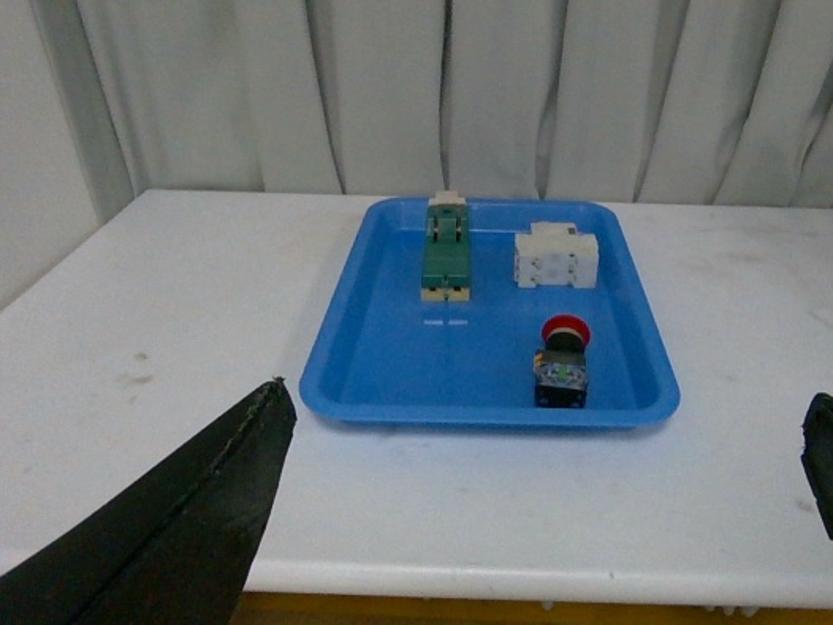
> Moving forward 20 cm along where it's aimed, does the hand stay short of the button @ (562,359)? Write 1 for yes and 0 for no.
1
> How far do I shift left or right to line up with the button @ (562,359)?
right by 5.1 cm
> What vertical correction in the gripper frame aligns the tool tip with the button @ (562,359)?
down by 22.3 cm
